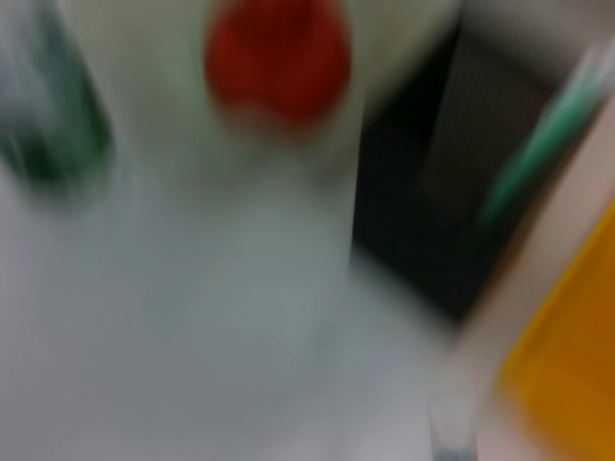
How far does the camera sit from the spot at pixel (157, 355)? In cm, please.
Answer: 28.7 cm
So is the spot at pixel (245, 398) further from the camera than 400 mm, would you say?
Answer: no
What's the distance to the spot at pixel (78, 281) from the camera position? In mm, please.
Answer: 301 mm
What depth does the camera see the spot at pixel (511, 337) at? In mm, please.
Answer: 290 mm
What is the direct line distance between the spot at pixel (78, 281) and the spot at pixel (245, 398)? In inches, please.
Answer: 4.2 in
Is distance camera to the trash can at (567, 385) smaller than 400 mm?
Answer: yes
